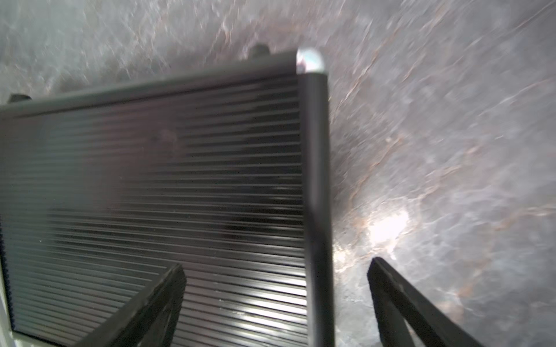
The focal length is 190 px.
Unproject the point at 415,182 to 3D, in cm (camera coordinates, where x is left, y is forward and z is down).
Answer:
(-10.4, 14.2, 1.0)

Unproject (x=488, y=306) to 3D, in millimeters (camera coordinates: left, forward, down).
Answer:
(-150, 136, 90)

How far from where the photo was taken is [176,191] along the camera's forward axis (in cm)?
13.2

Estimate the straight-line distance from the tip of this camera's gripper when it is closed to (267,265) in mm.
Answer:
26

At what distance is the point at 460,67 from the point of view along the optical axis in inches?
5.13

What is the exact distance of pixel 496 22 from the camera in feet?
0.41

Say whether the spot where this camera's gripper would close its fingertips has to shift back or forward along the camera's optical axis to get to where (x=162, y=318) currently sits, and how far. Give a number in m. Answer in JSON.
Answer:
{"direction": "back", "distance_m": 0.023}

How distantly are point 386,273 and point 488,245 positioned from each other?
11.7 cm

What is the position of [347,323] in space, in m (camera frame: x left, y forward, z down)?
(-0.062, 0.163, 0.121)

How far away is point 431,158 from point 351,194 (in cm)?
5.9

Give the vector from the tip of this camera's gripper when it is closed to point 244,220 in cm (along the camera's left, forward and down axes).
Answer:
(1.9, 2.6, -2.1)

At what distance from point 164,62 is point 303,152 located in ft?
0.57

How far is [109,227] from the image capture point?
0.15 meters

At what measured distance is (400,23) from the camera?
0.450ft

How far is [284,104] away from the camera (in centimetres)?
10.8

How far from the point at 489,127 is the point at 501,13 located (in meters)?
0.07

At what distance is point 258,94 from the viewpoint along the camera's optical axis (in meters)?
0.11

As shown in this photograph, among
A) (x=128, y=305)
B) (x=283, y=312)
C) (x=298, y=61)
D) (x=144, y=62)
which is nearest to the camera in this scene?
(x=128, y=305)

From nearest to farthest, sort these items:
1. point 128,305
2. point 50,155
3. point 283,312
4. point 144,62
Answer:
point 128,305
point 283,312
point 50,155
point 144,62

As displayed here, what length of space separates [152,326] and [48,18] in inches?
13.69

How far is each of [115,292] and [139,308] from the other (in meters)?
0.13

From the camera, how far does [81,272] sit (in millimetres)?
160

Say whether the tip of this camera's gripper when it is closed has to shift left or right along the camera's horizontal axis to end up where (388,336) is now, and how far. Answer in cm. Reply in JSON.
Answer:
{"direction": "right", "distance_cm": 4.4}

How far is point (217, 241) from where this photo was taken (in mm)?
128

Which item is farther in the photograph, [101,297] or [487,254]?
[101,297]

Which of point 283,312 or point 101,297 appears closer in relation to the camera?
point 283,312

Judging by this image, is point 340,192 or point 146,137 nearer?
point 146,137
